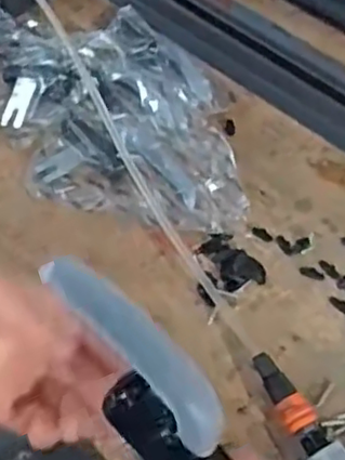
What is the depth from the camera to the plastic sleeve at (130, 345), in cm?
32.6
